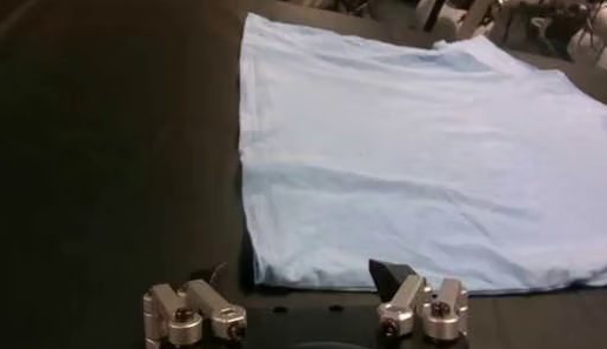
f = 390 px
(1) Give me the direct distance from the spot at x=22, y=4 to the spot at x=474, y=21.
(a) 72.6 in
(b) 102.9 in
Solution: a
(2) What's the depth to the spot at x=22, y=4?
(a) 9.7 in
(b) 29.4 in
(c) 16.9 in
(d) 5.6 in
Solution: c
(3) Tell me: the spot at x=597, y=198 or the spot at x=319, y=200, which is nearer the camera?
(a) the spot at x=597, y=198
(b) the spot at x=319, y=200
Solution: b
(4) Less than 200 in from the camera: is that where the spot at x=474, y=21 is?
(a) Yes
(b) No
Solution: a
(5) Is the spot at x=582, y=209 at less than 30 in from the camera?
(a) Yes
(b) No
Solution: a
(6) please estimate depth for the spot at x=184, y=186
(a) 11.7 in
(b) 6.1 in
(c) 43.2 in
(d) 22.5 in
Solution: a
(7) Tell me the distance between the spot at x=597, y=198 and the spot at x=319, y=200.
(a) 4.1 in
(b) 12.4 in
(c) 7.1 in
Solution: b
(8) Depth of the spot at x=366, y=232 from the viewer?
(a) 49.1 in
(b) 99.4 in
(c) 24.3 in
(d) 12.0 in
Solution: d
